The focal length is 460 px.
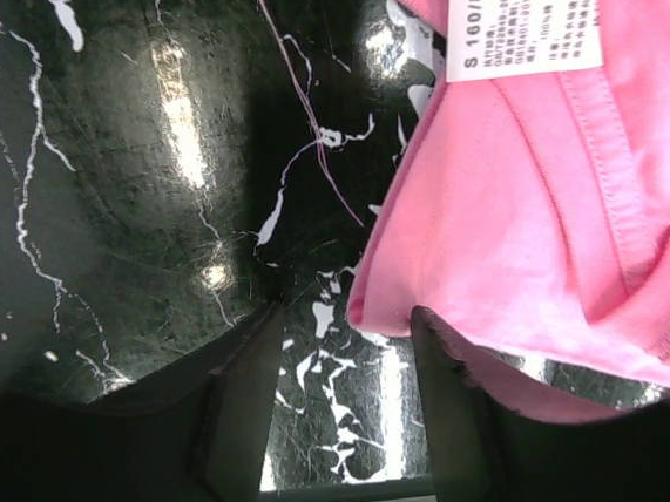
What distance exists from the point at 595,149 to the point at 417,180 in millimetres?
52

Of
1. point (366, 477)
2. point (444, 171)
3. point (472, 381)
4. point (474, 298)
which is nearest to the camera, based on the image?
point (472, 381)

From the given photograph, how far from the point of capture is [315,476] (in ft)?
0.624

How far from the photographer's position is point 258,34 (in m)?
0.116

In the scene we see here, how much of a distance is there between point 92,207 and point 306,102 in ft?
0.226

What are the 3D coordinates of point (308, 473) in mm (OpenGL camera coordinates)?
(-11, -93, -189)

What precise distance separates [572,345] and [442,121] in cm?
9.6

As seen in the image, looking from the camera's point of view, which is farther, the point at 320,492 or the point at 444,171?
the point at 320,492

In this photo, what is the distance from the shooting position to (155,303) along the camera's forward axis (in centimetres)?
14.9

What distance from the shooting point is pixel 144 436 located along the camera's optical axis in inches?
2.41

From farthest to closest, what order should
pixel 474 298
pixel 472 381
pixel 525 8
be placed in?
pixel 474 298
pixel 525 8
pixel 472 381

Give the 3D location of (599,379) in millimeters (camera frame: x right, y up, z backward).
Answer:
(104, -50, -173)

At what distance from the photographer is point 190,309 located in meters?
0.151

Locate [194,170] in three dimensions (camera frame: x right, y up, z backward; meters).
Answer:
(-0.039, 0.023, -0.131)

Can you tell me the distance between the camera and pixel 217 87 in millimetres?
121

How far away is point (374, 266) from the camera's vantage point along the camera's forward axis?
138 millimetres

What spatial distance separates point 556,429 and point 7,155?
5.69 inches

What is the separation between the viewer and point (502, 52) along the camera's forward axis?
0.110 m

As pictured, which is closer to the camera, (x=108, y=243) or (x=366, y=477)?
(x=108, y=243)

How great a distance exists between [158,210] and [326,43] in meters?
0.066

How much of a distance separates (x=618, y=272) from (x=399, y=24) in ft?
0.328

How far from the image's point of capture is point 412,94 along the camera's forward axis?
124mm

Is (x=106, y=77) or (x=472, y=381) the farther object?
(x=106, y=77)
